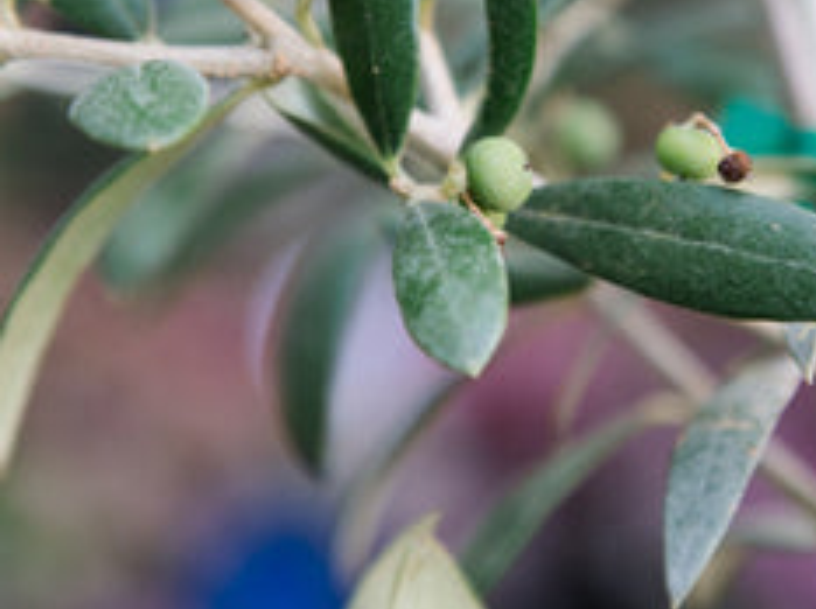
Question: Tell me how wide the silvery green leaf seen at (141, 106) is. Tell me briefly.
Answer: Around 0.010 meters, I'd say.

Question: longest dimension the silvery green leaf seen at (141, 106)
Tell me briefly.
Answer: Around 0.016 meters long.

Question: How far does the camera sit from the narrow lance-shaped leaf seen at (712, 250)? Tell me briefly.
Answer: 0.317 meters or so.

